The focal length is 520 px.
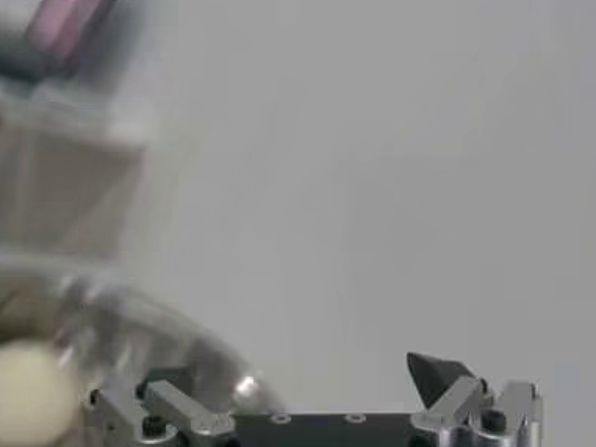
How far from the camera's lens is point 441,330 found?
46.8cm

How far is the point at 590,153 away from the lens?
42.3 centimetres

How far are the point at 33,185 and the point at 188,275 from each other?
59.1cm

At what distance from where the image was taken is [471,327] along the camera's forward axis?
452 millimetres

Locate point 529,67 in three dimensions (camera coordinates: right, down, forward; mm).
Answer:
(206, -138, 471)

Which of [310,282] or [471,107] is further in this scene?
[310,282]

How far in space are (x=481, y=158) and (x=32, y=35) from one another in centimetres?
105.9

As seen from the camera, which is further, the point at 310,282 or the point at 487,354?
the point at 310,282

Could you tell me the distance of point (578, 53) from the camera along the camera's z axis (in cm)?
44.8

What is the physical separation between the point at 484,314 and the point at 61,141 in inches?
35.56

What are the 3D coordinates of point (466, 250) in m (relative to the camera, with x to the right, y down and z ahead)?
(0.151, 0.025, 0.468)

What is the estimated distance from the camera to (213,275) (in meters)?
0.670

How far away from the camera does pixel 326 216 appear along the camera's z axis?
0.577 m

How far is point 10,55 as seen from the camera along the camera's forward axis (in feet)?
3.638

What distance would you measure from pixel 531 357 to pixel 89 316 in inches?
13.93

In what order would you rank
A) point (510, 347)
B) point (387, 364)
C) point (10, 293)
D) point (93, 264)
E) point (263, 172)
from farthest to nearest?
point (93, 264)
point (263, 172)
point (387, 364)
point (510, 347)
point (10, 293)

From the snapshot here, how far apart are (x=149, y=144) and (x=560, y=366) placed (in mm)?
672

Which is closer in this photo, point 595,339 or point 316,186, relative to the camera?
point 595,339

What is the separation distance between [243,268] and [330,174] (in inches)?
6.33

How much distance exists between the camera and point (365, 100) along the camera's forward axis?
579mm

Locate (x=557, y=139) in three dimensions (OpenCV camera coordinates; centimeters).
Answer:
(21.7, -7.0, 44.1)

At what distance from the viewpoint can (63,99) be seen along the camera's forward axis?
1.062 meters

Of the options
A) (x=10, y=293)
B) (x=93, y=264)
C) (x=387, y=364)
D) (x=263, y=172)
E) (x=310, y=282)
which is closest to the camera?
(x=10, y=293)
